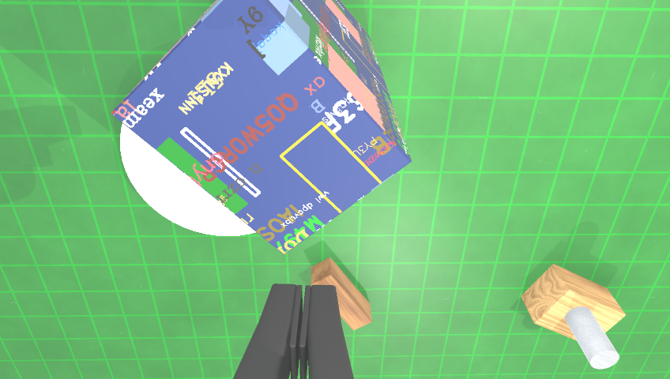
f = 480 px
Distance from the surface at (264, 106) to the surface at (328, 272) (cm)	30.8
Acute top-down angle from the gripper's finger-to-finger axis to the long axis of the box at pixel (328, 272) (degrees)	56
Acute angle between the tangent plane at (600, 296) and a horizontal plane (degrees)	90
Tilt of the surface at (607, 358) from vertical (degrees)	90
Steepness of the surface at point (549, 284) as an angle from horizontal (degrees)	90
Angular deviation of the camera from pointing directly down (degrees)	32
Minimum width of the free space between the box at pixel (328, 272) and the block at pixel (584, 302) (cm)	16.5
